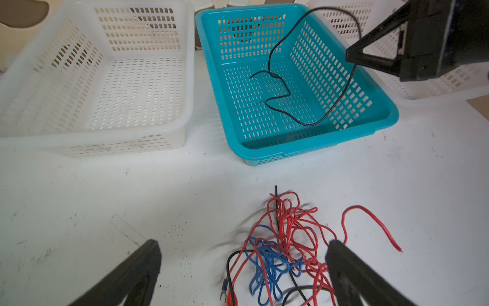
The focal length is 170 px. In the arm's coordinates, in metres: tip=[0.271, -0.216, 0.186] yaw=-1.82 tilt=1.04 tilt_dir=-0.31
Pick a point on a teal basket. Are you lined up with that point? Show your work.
Teal basket: at (240, 33)
Going straight down, the gripper lands at: (232, 261)
Gap right in the image ≈ 0.003 m
Gap up in the image ≈ 0.431 m
Image right, in the arm's axes = (cos(yaw), sin(yaw)) = (cos(-1.82), sin(-1.82)) = (-0.247, -0.969)
Image up, in the arm's axes = (-sin(yaw), cos(yaw)) = (0.969, -0.247)
Move = gap right × image right + gap up × image up = 0.003 × (-0.247, -0.969) + 0.431 × (0.969, -0.247) = (0.417, -0.109) m
Goal = tip + move = (0.271, -0.216) + (0.417, -0.109) = (0.688, -0.325) m
Distance to move = √(0.417² + (-0.109)²) = 0.431 m
Lined up (within 0.02 m)? 0.431 ≥ 0.02, so no
